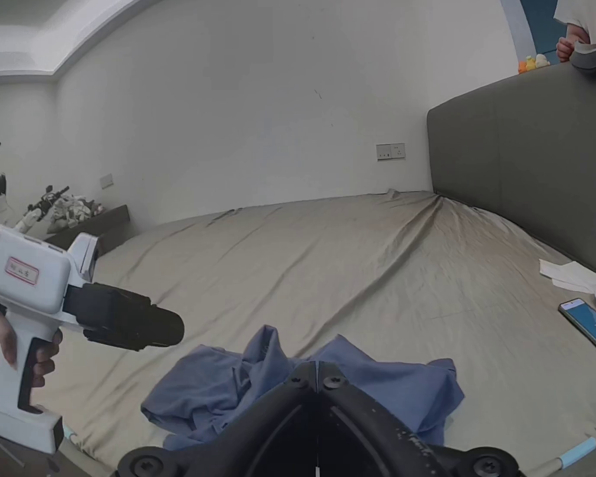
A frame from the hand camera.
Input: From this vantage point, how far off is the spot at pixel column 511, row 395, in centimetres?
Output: 16.6
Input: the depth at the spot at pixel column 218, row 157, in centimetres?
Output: 151.2
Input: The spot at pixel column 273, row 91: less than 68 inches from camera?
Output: yes
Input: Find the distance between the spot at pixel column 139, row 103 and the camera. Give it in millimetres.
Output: 1433
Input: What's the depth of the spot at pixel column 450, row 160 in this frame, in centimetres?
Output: 101.3
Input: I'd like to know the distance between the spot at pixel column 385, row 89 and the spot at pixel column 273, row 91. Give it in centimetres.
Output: 67.3
